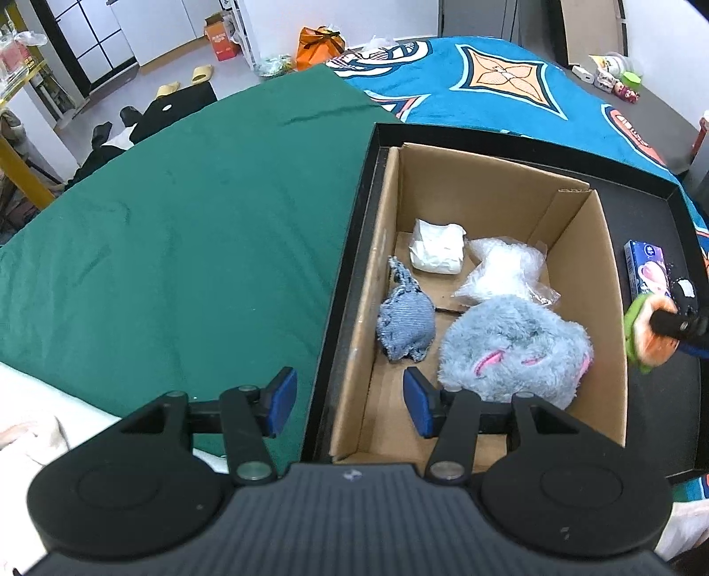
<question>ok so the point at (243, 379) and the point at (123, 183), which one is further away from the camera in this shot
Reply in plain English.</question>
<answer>Measured from the camera, the farther of the point at (243, 379) and the point at (123, 183) is the point at (123, 183).</answer>
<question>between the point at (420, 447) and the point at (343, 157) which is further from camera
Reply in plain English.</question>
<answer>Comparing how far the point at (420, 447) and the point at (343, 157) are from the camera, the farther is the point at (343, 157).</answer>
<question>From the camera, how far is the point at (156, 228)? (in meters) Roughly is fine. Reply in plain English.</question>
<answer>The point at (156, 228) lies at roughly 0.33 metres from the camera.</answer>
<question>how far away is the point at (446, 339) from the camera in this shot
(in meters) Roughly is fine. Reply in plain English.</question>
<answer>The point at (446, 339) has a depth from the camera of 0.18 metres.</answer>
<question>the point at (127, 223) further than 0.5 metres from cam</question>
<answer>No.</answer>
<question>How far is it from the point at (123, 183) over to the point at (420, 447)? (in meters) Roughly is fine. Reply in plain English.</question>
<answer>Measured in 3D, the distance from the point at (123, 183) to the point at (420, 447) is 0.50 metres.</answer>
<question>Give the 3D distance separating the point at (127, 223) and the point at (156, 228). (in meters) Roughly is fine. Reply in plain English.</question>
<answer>The actual distance between the point at (127, 223) and the point at (156, 228) is close to 0.06 metres.</answer>
